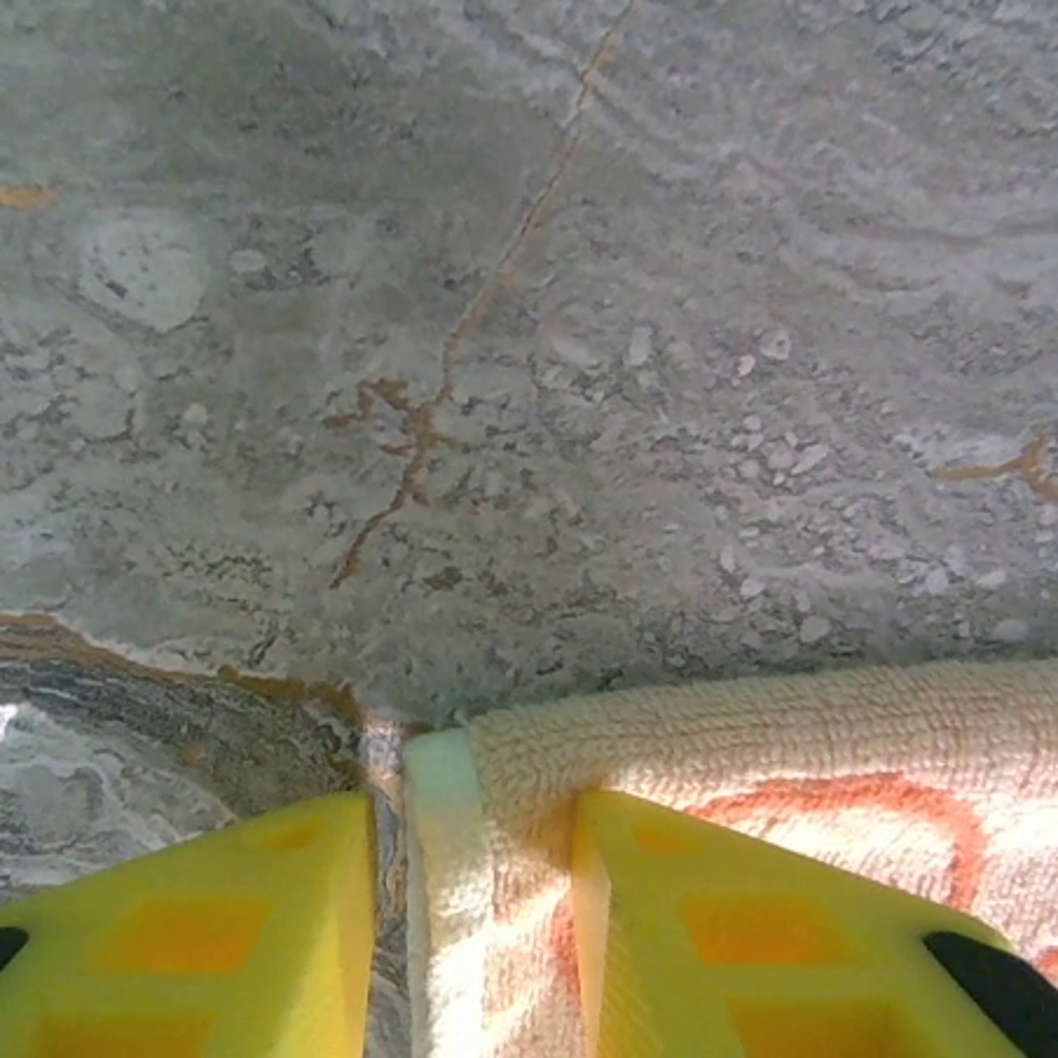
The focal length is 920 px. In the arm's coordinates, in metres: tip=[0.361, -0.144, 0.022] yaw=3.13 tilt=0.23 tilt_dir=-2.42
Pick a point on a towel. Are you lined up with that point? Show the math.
Towel: at (1024, 794)
Where the gripper would land: (473, 843)
Gap right in the picture ≈ 0.062 m
Gap up in the picture ≈ 0.000 m
Picture right, in the arm's axes = (cos(yaw), sin(yaw)) = (cos(3.13), sin(3.13)) = (-1.000, 0.012)
Picture up, in the arm's axes = (-sin(yaw), cos(yaw)) = (-0.012, -1.000)
Move = gap right * picture right + gap up * picture up = 0.062 * (-1.000, 0.012) + 0.000 * (-0.012, -1.000) = (-0.062, 0.001) m
Target = tip + move = (0.361, -0.144) + (-0.062, 0.001) = (0.299, -0.143) m
Length of the move = sqrt((-0.062)^2 + 0.001^2) = 0.062 m
Lined up (within 0.02 m)? 0.062 >= 0.02, so no
